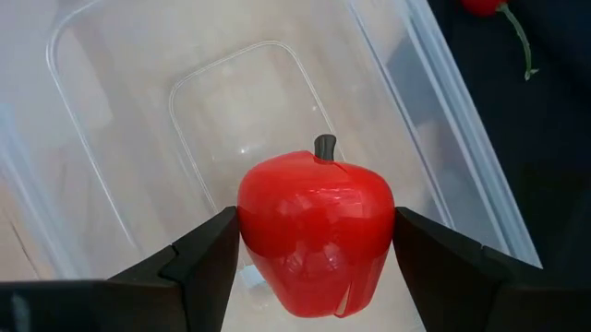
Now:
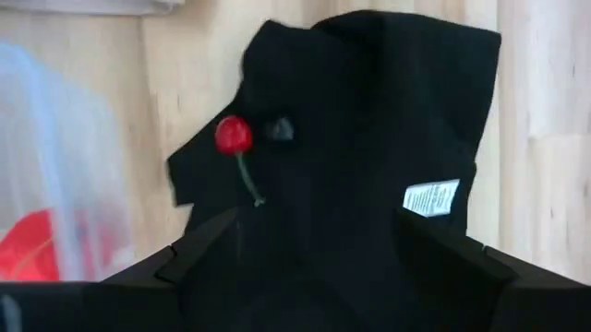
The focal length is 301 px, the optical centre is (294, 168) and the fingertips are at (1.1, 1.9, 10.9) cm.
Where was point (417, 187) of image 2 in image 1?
out of view
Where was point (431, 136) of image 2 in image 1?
out of view
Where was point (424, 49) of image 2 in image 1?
out of view
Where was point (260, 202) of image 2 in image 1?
[533, 72]
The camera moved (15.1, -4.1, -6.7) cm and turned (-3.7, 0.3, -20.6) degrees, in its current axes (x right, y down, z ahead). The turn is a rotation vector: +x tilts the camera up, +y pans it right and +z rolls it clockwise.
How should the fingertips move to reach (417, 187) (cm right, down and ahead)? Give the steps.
Same point in image 1: out of view, so can't triangulate
Depth by eye ≈ 20.1 cm
Right of the camera = (x − centre x) × depth / focal length = (417 − 294) × 20.1 / 301 = 8.2 cm
Down from the camera = (y − centre y) × depth / focal length = (187 − 168) × 20.1 / 301 = 1.3 cm
Offset = (right, down, depth) − fingertips = (8.2, 1.3, 20.1) − (1.1, 1.9, 10.9) = (7.1, -0.6, 9.2) cm
If I closed now, would that point be between the fingertips? no
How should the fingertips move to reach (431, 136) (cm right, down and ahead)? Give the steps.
Same point in image 1: out of view, so can't triangulate
Depth by eye ≈ 19.8 cm
Right of the camera = (x − centre x) × depth / focal length = (431 − 294) × 19.8 / 301 = 9.0 cm
Down from the camera = (y − centre y) × depth / focal length = (136 − 168) × 19.8 / 301 = -2.1 cm
Offset = (right, down, depth) − fingertips = (9.0, -2.1, 19.8) − (1.1, 1.9, 10.9) = (7.9, -4.0, 8.9) cm
If I closed now, would that point be between the fingertips? no
